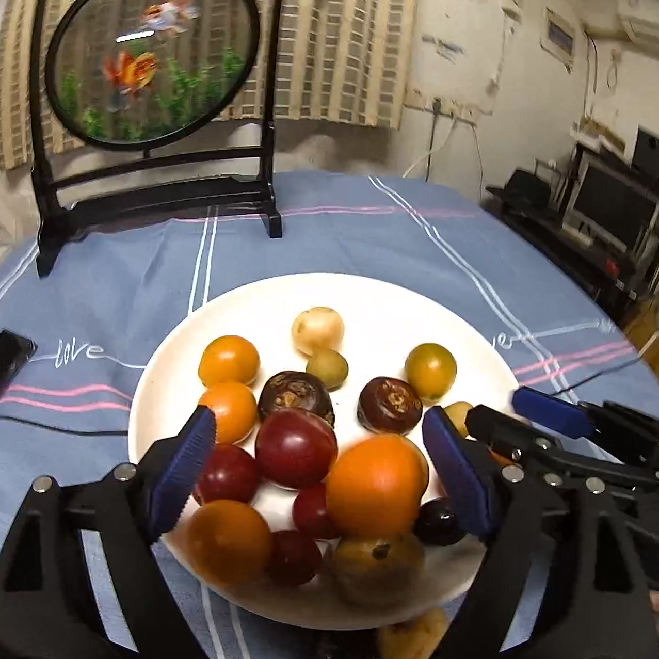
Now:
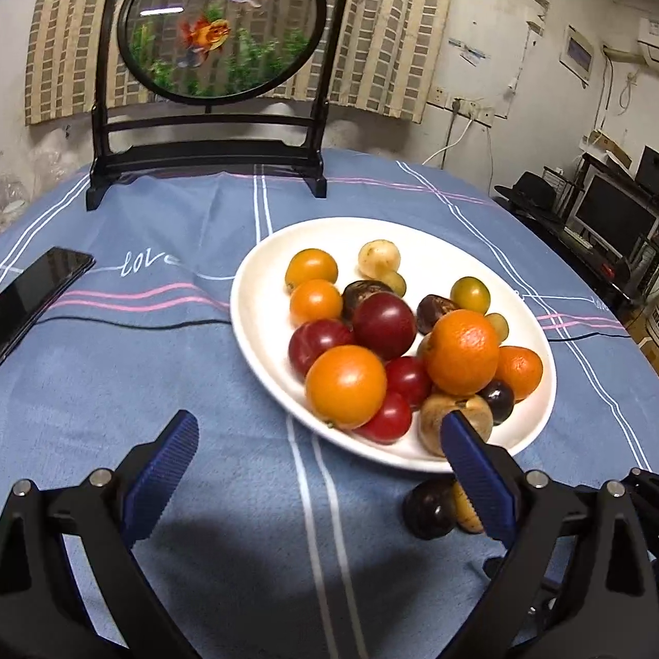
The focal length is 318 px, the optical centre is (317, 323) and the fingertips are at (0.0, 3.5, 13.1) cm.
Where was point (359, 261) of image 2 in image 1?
[292, 336]
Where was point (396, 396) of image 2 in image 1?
[302, 540]
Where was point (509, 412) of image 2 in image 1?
[457, 538]
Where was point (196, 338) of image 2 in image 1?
[113, 448]
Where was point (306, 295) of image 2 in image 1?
[212, 406]
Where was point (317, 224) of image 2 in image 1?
[248, 290]
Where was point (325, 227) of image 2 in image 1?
[258, 292]
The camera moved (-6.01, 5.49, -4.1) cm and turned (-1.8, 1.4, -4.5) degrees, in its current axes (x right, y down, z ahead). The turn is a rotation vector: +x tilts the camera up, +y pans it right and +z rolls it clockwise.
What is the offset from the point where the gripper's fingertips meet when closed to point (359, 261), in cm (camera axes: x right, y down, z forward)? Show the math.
Same point in image 1: (292, 336)
Lens distortion: small
Without the rotation = (292, 336) rotated by (1.8, -1.4, 4.5) degrees = (284, 324)
Parallax in x = 284 − 359 = -75 px
Pixels from centre = 284 − 317 = -33 px
Depth = (focal length × move right − pixels from centre × move ahead) ÷ parallax = (318 × (-6.01) − (-33) × (-4.1)) ÷ (-75) = (-1911.18 − 135.3) ÷ (-75) = -2046.48 ÷ (-75) = 27.3 cm
Right of the camera = (x − centre x) × depth ÷ focal length = (359 − 317) × 27.3 ÷ 318 = 3.6 cm
Down from the camera = (y − centre y) × depth ÷ focal length = (261 − 323) × 27.3 ÷ 318 = -5.3 cm
Offset = (right, down, depth) − fingertips = (3.6, -5.3, 27.3) − (0.0, 3.5, 13.1) = (3.6, -8.8, 14.2) cm
Between the fingers? no
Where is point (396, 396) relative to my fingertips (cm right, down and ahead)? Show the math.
Same point in image 1: (302, 540)
Lens distortion: too large to triangulate
Depth ≈ 15.9 cm
Right of the camera ≈ 4.1 cm
Down from the camera ≈ 3.8 cm
Offset = (right, down, depth) − fingertips = (4.1, 3.8, 15.9) − (0.0, 3.5, 13.1) = (4.1, 0.3, 2.8) cm
Between the fingers? no
